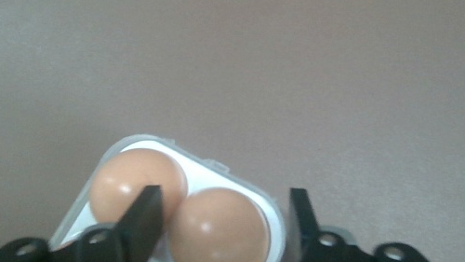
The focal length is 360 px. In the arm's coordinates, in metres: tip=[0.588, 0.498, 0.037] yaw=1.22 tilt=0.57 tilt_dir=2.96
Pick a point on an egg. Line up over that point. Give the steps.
Egg: pixel (220, 236)
Where the gripper would land: (226, 209)
Error right in the image ≈ -0.001 m
Error up in the image ≈ -0.012 m
Image right, in the arm's axes = (cos(yaw), sin(yaw)) = (cos(1.22), sin(1.22)) = (0.344, 0.939)
Image up, in the arm's axes = (-sin(yaw), cos(yaw)) = (-0.939, 0.344)
Move = error right · image right + error up · image up = -0.001 · (0.344, 0.939) + (-0.012) · (-0.939, 0.344) = (0.011, -0.005) m
Goal = tip + move = (0.588, 0.498) + (0.011, -0.005) = (0.599, 0.493) m
Length of the move = √(0.011² + (-0.005)²) = 0.012 m
Lined up before the move (within 0.02 m)? 0.012 < 0.02, so yes
